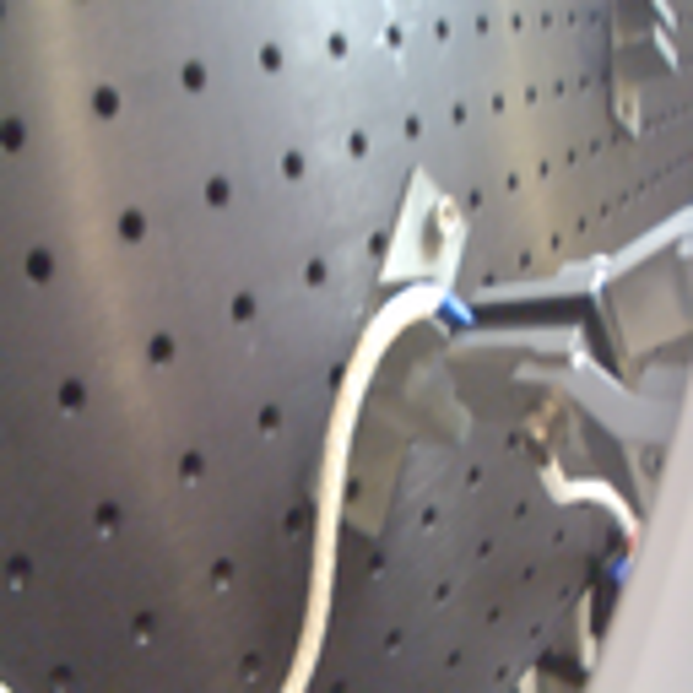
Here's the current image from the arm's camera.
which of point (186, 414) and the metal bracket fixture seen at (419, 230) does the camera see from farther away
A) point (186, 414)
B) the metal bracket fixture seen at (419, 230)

B

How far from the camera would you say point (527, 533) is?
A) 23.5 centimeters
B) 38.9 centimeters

A

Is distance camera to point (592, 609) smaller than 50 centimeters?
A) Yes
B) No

A

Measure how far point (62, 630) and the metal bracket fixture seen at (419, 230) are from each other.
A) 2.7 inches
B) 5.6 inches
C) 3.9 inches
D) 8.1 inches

B

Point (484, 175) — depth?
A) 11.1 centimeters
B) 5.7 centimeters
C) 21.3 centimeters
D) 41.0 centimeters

C

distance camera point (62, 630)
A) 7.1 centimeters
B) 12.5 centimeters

B

